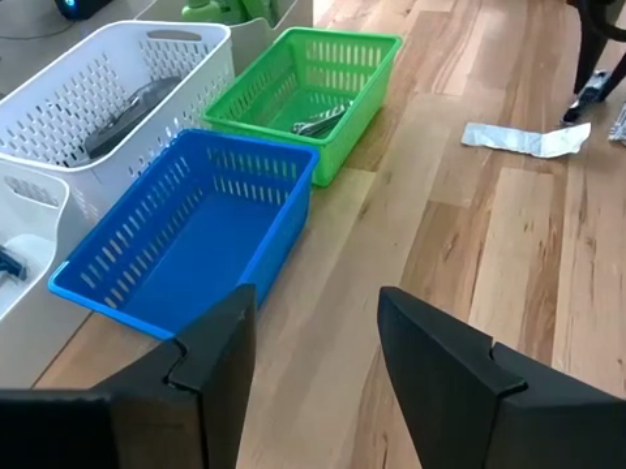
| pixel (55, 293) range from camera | 22 centimeters |
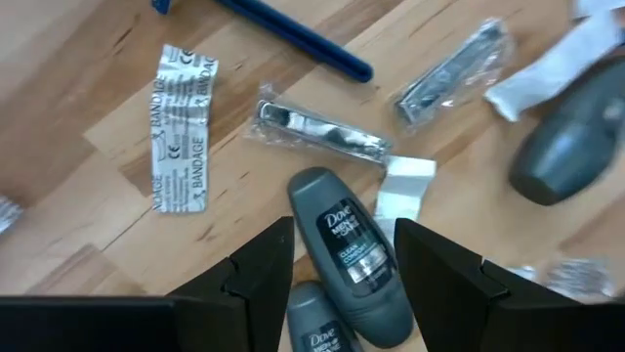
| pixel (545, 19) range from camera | 19 centimeters |
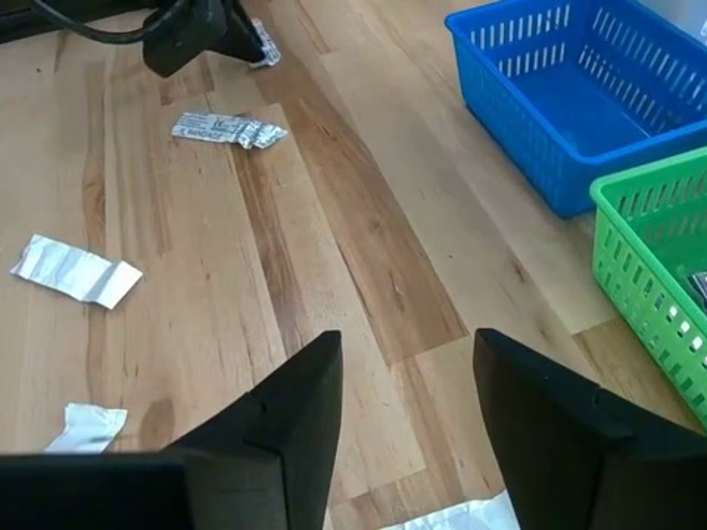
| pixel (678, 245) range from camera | 24 centimeters |
